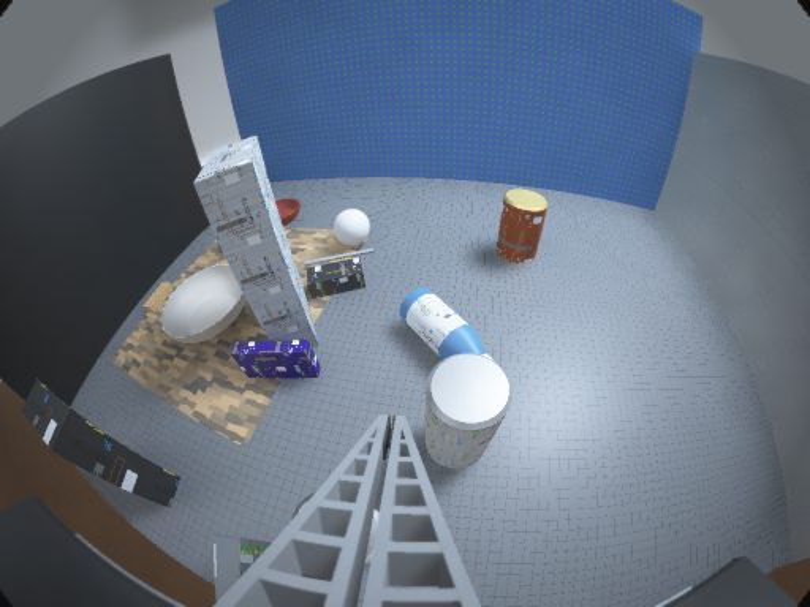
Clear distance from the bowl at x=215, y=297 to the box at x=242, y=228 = 0.03 m
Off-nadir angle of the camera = 45°
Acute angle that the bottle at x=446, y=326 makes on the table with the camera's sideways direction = 55°
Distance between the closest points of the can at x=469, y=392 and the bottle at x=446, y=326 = 0.03 m
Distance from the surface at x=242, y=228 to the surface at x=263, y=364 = 0.17 m
